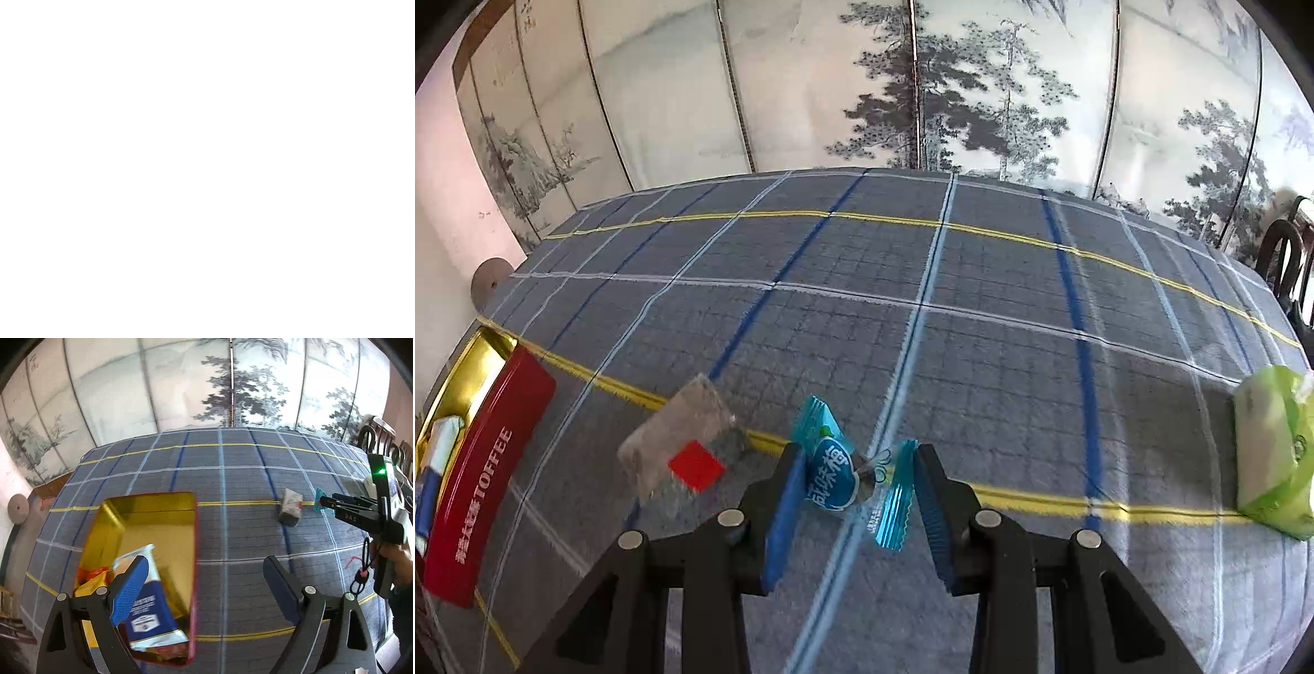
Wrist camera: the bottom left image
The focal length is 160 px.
Q: Camera distance of point column 270, row 488 in m? Roughly is fine.
A: 0.30 meters
Q: which is nearer, point column 148, row 583 or the gold tin near column 154, row 503
A: point column 148, row 583
Q: I'm trying to figure out if point column 183, row 535 or point column 216, row 499 is closer to the camera. Which?
A: point column 183, row 535
